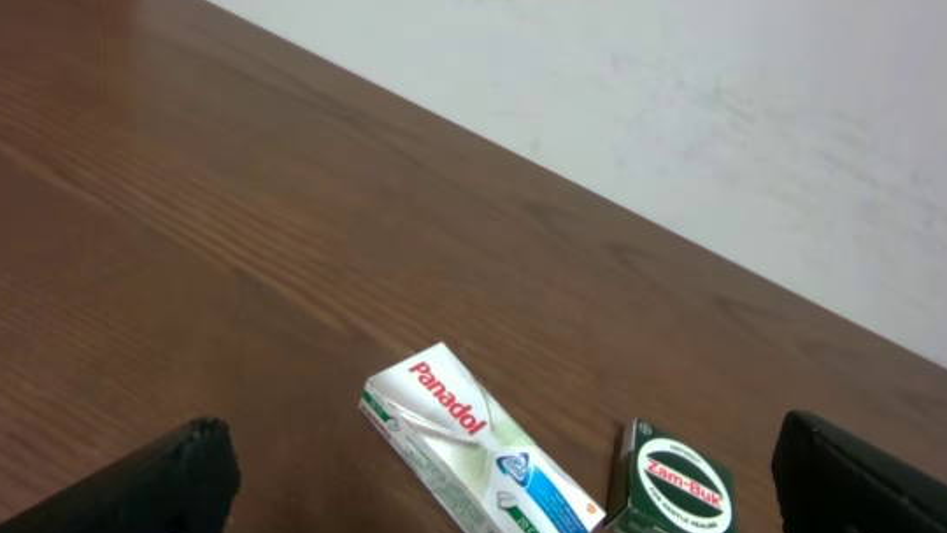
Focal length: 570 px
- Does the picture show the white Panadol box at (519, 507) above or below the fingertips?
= below
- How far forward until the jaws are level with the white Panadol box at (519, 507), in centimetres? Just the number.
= 10.0
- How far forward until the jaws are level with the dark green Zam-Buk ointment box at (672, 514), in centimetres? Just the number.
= 12.2
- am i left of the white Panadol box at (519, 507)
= yes
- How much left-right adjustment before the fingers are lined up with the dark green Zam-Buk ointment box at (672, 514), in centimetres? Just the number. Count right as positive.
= 9.0
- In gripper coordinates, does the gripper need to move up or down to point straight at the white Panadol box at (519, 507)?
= down
